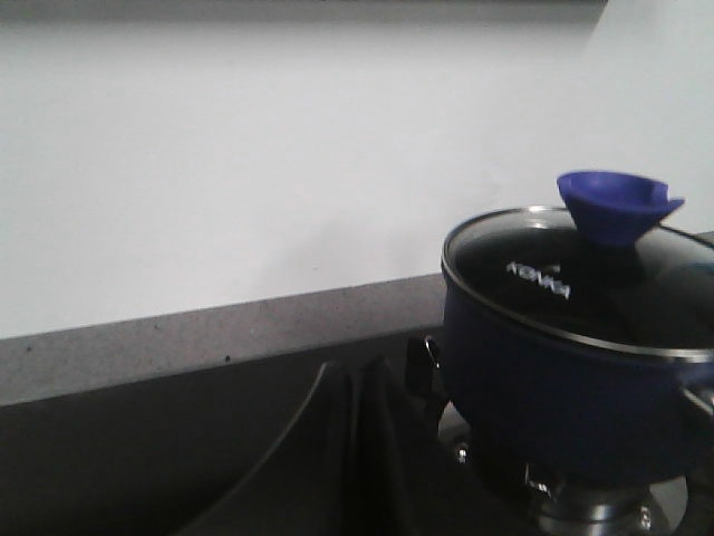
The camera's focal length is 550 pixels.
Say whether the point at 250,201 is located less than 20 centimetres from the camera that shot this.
No.

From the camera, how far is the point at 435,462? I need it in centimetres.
7.6 centimetres.

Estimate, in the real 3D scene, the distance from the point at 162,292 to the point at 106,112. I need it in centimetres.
16.4 centimetres.

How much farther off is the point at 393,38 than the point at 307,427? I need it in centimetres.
39.6 centimetres.

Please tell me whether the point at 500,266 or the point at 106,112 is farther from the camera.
The point at 106,112.

